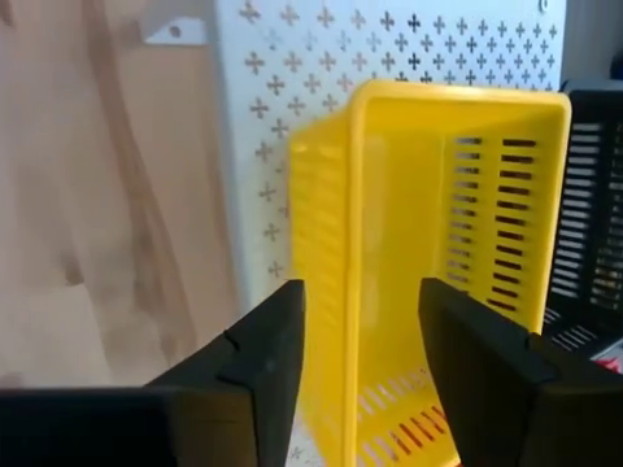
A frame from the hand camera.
[request] Estimate, in the real 3D scene, the distance from the yellow tray at (439, 260) to the spot at (13, 361). Give it in centimetres. Answer in a sentence.
[reply] The distance of the yellow tray at (439, 260) from the spot at (13, 361) is about 25.4cm.
[request] the depth at the spot at (266, 380)? Give it in centimetres. Answer in a sentence.
[reply] The spot at (266, 380) has a depth from the camera of 6.5cm.
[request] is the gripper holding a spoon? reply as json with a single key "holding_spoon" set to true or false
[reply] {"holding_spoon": false}
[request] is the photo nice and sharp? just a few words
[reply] no, a bit soft and blurry
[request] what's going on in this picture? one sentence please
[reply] a gripper with two dark fingers is held over a yellow plastic basket with slotted sides, next to a white panel with cross-shaped holes, a wooden surface and a black basket.
